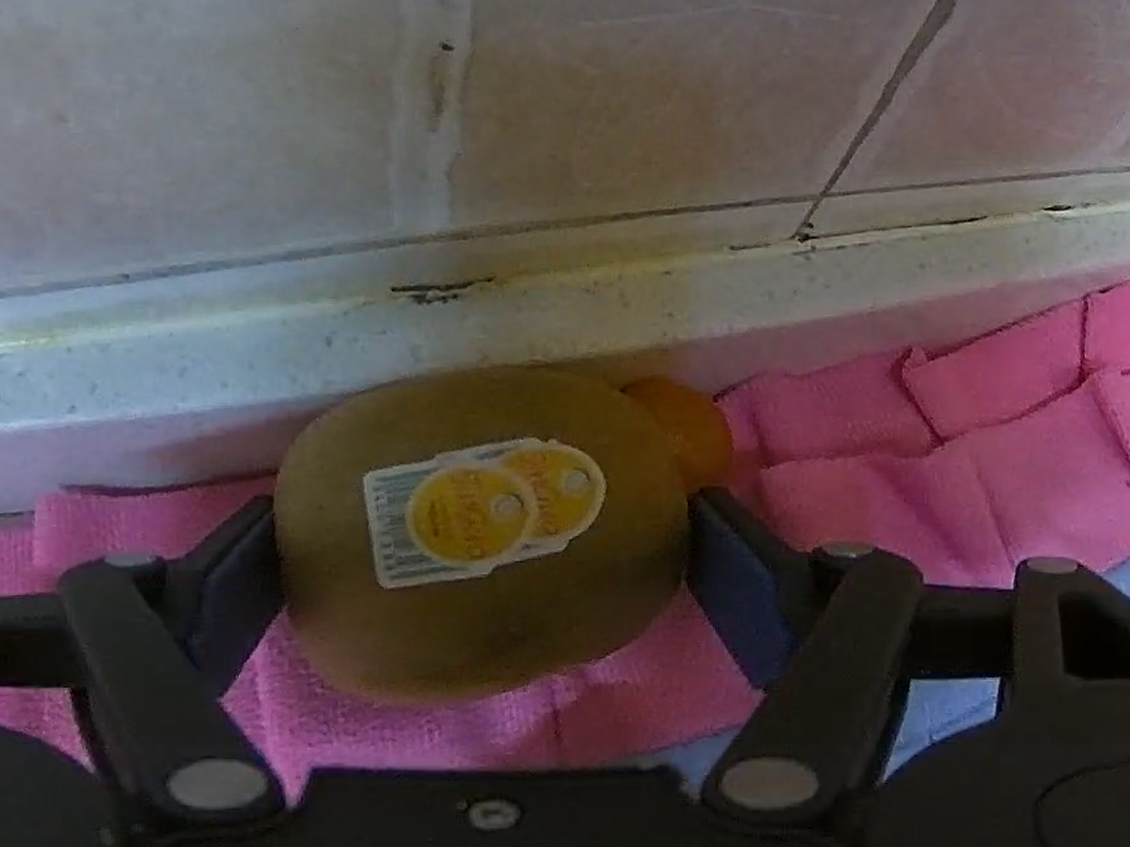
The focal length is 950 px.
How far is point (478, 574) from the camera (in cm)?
11.9
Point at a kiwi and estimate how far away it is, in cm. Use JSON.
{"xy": [441, 640], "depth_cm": 11.9}
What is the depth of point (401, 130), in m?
0.132
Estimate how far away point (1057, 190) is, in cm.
19.1
